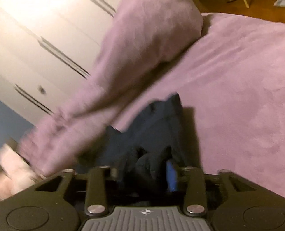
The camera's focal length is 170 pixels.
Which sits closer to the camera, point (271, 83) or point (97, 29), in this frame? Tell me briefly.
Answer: Looks like point (271, 83).
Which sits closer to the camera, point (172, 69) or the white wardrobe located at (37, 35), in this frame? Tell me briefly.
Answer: Looks like point (172, 69).
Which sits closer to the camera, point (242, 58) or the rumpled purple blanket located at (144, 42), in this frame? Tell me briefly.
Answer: Looks like point (242, 58).
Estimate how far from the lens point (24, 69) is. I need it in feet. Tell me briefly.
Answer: 5.9 ft, roughly.
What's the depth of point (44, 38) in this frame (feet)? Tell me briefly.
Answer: Roughly 5.4 ft from the viewpoint.
